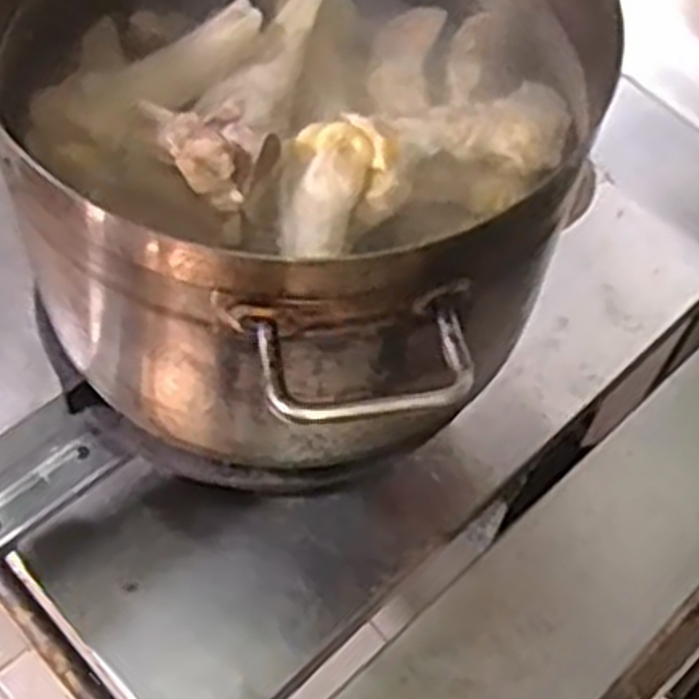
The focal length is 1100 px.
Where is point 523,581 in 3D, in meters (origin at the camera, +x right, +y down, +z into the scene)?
(0.138, 0.184, 0.881)

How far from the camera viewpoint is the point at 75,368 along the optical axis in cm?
67.7

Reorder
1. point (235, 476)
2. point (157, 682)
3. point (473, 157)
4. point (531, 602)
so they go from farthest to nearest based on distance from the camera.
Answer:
point (531, 602)
point (157, 682)
point (235, 476)
point (473, 157)

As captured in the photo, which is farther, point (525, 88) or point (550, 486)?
point (550, 486)

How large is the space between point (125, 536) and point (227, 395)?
0.851 feet

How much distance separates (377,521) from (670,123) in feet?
1.59

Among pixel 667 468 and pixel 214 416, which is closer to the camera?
pixel 214 416

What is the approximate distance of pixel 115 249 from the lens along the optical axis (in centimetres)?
50.6

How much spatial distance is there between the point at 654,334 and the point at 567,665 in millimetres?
278

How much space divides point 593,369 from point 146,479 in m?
0.36

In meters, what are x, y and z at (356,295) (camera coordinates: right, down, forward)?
(0.003, -0.024, 0.488)

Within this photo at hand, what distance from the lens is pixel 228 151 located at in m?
0.54

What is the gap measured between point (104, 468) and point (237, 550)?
0.12 m

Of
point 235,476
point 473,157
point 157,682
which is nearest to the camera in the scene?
point 473,157

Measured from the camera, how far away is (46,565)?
0.78 meters

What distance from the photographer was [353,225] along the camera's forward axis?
1.835 feet

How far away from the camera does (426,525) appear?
809 millimetres

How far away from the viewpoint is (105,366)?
0.67m

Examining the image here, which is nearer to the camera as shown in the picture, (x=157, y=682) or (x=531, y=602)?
(x=157, y=682)

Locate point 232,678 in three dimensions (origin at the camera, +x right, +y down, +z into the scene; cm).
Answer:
(-7.8, 22.0, 74.4)

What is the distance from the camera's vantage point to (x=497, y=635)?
2.805 ft

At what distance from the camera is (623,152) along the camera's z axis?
1021mm

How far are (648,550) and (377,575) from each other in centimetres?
26.0
